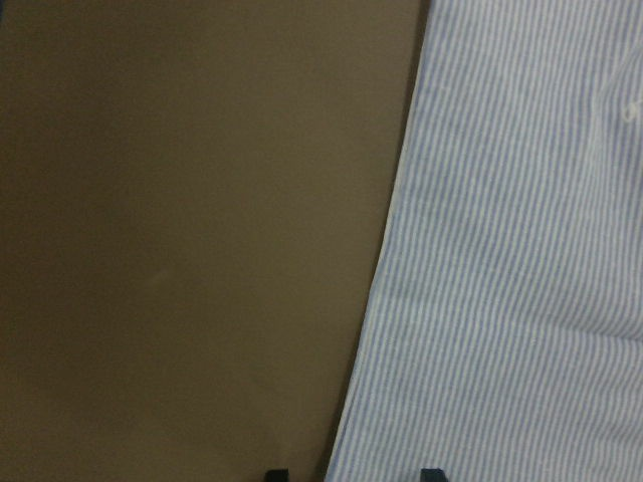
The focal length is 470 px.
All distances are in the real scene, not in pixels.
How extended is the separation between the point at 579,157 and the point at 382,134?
0.067 meters

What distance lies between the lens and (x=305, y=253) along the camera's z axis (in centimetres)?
15.1

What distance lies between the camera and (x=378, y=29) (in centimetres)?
15.3

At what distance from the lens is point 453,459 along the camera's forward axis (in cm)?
15.6

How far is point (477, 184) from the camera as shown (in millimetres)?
155

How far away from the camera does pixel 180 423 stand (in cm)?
14.9

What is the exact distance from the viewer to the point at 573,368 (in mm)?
160

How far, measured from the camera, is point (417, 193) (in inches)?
6.05

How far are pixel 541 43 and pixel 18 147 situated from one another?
0.171 metres

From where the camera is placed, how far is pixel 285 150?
0.150m

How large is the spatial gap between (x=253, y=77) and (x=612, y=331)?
14.9 centimetres

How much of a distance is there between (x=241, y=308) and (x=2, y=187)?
0.082 meters

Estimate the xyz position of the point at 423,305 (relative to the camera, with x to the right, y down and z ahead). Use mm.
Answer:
(34, 21, 155)

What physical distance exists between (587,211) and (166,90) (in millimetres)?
144

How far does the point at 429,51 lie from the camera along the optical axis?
153 mm

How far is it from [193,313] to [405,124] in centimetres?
9.2

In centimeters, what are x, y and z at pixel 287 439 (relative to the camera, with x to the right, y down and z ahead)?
(-1.1, 6.4, 15.2)

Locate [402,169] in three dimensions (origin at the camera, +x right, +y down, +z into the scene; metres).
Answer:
(0.026, -0.025, 0.154)
